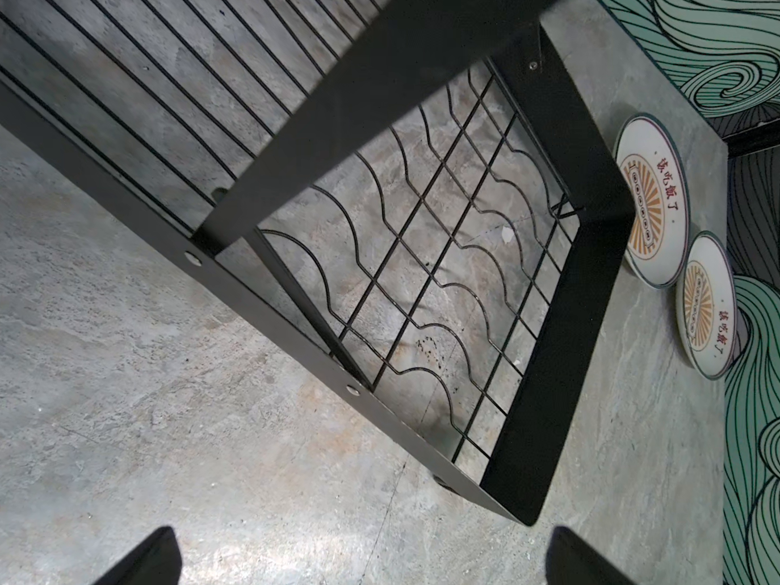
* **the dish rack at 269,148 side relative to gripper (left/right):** left
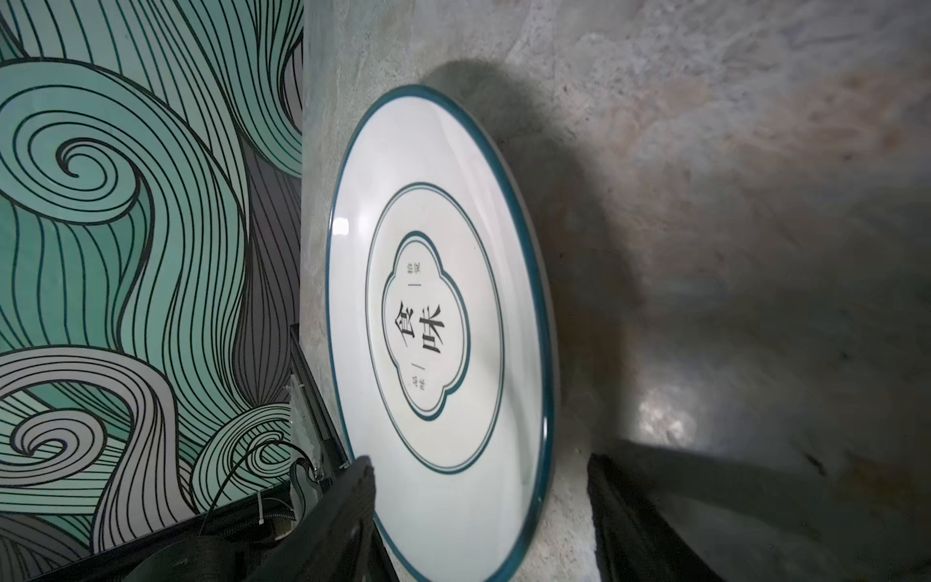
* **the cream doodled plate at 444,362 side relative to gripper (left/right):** left
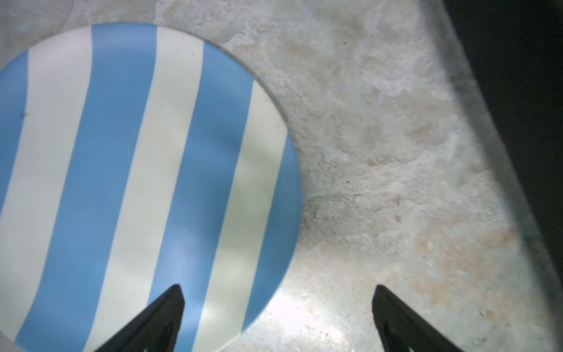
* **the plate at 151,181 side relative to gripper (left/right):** left
